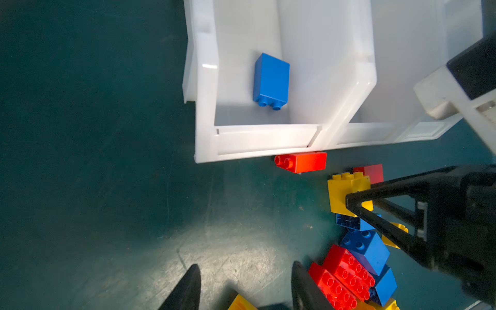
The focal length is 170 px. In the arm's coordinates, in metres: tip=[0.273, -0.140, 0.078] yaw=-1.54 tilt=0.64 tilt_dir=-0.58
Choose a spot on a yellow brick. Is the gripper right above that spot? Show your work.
Yellow brick: pixel (347, 183)
Spot straight below the gripper: (213, 229)
Gap right in the image ≈ 0.150 m
Gap up in the image ≈ 0.036 m
Image right, in the arm's axes = (cos(yaw), sin(yaw)) = (cos(-1.54), sin(-1.54)) = (0.031, -1.000)
Image up, in the arm's axes = (-sin(yaw), cos(yaw)) = (1.000, 0.031)
Move = gap right * image right + gap up * image up = 0.150 * (0.031, -1.000) + 0.036 * (1.000, 0.031) = (0.041, -0.149) m
Goal = tip + move = (0.273, -0.140) + (0.041, -0.149) = (0.314, -0.289) m
Length of the move = sqrt(0.041^2 + (-0.149)^2) = 0.155 m
Lined up (within 0.02 m)? 0.155 >= 0.02, so no
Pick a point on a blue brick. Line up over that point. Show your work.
Blue brick: pixel (271, 83)
Spot straight below the gripper: (213, 229)
Gap right in the image ≈ 0.051 m
Gap up in the image ≈ 0.127 m
Image right, in the arm's axes = (cos(yaw), sin(yaw)) = (cos(-1.54), sin(-1.54)) = (0.031, -1.000)
Image up, in the arm's axes = (-sin(yaw), cos(yaw)) = (1.000, 0.031)
Move = gap right * image right + gap up * image up = 0.051 * (0.031, -1.000) + 0.127 * (1.000, 0.031) = (0.129, -0.047) m
Goal = tip + move = (0.273, -0.140) + (0.129, -0.047) = (0.402, -0.187) m
Length of the move = sqrt(0.129^2 + (-0.047)^2) = 0.137 m
Lined up to begin with (within 0.02 m)? 0.137 >= 0.02, so no
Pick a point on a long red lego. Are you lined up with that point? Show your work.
Long red lego: pixel (340, 264)
Spot straight below the gripper: (213, 229)
Gap right in the image ≈ 0.142 m
Gap up in the image ≈ -0.048 m
Image right, in the arm's axes = (cos(yaw), sin(yaw)) = (cos(-1.54), sin(-1.54)) = (0.031, -1.000)
Image up, in the arm's axes = (-sin(yaw), cos(yaw)) = (1.000, 0.031)
Move = gap right * image right + gap up * image up = 0.142 * (0.031, -1.000) + (-0.048) * (1.000, 0.031) = (-0.044, -0.143) m
Goal = tip + move = (0.273, -0.140) + (-0.044, -0.143) = (0.229, -0.283) m
Length of the move = sqrt((-0.044)^2 + (-0.143)^2) = 0.150 m
Lined up (within 0.02 m)? 0.150 >= 0.02, so no
